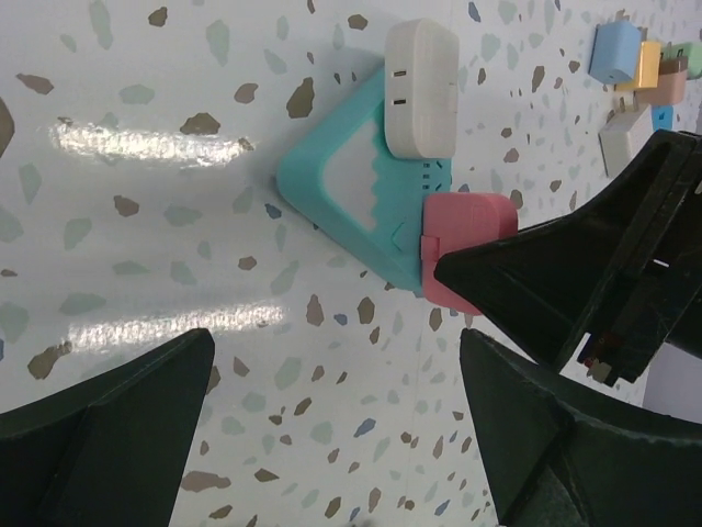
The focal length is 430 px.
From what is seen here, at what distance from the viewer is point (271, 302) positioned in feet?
0.807

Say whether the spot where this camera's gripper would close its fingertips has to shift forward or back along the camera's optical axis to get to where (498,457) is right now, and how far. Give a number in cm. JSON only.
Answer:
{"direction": "back", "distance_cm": 3.8}

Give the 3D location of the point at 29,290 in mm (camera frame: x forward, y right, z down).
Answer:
(177, -138, 10)

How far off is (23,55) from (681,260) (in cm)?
25.2

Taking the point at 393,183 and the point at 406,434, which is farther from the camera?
the point at 406,434

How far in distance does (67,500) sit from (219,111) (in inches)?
7.13

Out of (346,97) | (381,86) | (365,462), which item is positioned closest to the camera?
(381,86)

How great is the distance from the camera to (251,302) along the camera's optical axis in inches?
9.38

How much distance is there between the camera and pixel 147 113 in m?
0.191

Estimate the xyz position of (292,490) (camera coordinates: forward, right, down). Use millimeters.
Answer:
(279, -43, 146)

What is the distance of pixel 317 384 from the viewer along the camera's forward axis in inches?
10.87

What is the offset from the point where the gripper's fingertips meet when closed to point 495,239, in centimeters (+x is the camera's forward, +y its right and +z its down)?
(5.5, 7.3, -3.7)

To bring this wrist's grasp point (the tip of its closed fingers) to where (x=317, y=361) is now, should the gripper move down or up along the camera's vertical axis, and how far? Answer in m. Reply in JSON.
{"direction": "down", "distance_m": 0.036}

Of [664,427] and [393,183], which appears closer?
[664,427]

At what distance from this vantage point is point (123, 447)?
0.296 ft

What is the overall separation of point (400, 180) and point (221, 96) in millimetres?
100

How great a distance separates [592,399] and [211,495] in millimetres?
231

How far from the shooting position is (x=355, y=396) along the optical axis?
0.298m

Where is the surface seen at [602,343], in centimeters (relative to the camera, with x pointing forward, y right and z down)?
(17.1, 9.9, 3.1)

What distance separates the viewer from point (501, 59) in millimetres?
326

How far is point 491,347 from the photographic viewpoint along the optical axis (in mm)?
121

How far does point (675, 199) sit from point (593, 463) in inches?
4.47

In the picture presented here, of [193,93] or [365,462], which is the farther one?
[365,462]

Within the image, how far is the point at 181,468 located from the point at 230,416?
126 mm

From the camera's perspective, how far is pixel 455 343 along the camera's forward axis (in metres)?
0.353

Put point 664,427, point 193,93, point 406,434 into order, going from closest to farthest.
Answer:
point 664,427
point 193,93
point 406,434

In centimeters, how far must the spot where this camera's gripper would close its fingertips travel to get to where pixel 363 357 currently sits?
15.3
